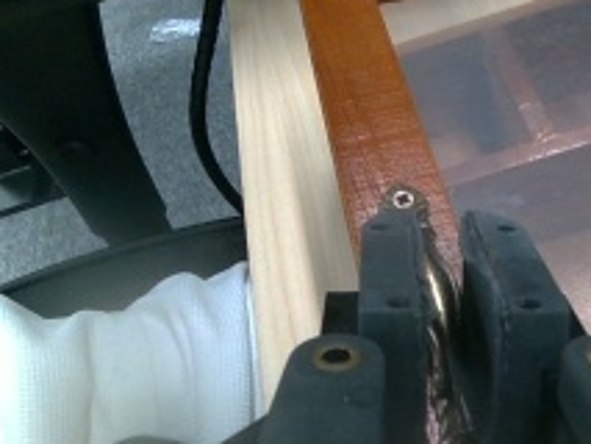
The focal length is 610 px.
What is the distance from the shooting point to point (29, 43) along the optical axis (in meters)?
0.367

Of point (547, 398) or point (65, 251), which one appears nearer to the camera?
point (547, 398)

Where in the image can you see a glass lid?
[353,101]

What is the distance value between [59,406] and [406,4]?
238 mm

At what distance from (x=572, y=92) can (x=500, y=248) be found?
0.125 m

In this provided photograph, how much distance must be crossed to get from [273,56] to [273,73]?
0.044ft

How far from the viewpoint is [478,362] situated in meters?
0.085

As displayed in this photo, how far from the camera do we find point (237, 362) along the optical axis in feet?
1.034

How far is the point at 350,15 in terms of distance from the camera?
19.9cm

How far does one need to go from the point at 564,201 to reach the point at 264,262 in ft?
0.416

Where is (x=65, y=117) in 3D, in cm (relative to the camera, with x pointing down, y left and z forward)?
(-6.8, 14.7, 41.7)

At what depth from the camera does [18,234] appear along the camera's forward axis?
1.329 m

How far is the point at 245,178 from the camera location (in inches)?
11.17

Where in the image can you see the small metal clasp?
[434, 295]

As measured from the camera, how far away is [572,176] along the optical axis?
17.2 cm

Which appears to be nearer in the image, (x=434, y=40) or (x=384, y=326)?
(x=384, y=326)

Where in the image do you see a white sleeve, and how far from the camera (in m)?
(6, 420), 0.286 m

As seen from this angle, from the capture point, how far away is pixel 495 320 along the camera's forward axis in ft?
0.257

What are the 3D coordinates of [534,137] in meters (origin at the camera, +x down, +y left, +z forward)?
(-0.027, -0.075, 0.180)
